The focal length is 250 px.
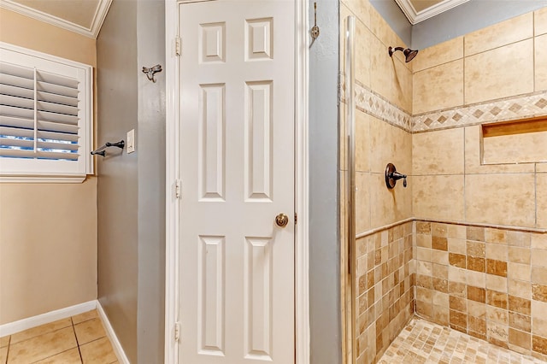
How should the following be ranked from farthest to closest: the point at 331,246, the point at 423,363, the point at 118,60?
1. the point at 118,60
2. the point at 423,363
3. the point at 331,246

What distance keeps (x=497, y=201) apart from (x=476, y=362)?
0.90 m

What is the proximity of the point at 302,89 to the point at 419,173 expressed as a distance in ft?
3.59

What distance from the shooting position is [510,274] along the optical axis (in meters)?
1.43

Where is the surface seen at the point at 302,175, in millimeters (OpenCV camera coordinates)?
(134, -30, 1151)

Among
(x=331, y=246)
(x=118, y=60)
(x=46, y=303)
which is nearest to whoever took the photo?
(x=331, y=246)

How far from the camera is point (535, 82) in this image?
1.35m

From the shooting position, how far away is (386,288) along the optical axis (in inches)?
57.5

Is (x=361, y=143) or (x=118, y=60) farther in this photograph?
(x=118, y=60)

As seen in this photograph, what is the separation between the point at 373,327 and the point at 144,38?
6.43ft

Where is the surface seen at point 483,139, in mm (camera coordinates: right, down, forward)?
(1302, -263, 1528)

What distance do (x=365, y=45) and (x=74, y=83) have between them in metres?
2.25

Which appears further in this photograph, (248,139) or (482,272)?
(482,272)

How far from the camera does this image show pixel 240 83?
1.21 m

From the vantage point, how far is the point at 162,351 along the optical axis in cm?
127

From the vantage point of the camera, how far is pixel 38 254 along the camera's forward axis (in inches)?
75.5

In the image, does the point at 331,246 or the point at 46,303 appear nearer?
the point at 331,246

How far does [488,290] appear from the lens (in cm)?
150

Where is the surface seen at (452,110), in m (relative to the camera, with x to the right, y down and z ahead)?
(1.17, -0.47, 1.61)

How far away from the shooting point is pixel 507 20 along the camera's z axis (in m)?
1.44

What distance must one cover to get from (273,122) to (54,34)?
2119 millimetres

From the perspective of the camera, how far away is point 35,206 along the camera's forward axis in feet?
6.25

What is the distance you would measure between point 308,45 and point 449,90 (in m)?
1.10
